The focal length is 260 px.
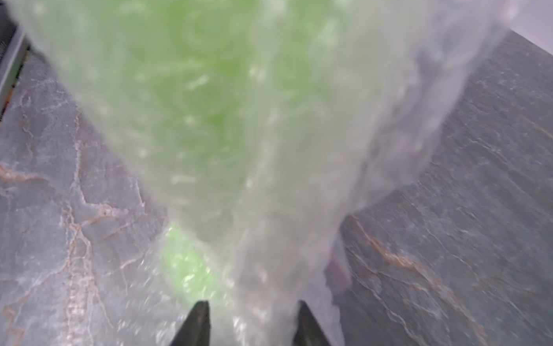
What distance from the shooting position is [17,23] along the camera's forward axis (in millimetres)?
252

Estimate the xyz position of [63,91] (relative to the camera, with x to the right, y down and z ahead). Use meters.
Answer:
(-0.194, -0.069, 0.219)

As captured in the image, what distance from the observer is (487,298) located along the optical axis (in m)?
0.188

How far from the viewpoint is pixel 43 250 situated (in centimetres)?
14.4

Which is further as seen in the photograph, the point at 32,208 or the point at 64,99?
the point at 64,99

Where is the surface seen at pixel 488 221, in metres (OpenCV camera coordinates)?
(0.163, 0.035, 0.227)

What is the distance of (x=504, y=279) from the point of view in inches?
7.84

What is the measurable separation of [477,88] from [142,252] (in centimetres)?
40.4

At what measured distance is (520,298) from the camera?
7.60 inches

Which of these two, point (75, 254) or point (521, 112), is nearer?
point (75, 254)

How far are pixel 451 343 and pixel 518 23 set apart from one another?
0.569 meters

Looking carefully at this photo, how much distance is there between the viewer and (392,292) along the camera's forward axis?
0.578 ft

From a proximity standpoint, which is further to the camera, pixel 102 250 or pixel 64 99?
pixel 64 99

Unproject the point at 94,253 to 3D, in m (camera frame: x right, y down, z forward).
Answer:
(-0.110, 0.045, 0.149)

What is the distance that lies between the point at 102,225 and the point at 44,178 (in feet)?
0.195

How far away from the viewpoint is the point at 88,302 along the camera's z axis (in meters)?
0.135

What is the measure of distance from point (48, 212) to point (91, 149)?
2.11 inches

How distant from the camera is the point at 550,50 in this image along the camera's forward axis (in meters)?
0.476

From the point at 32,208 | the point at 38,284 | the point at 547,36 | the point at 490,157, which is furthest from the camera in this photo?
the point at 547,36

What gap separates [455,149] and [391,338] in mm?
187

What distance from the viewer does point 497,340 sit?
0.173 meters

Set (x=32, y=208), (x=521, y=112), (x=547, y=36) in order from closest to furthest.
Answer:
1. (x=32, y=208)
2. (x=521, y=112)
3. (x=547, y=36)

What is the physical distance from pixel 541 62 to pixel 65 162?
24.20 inches
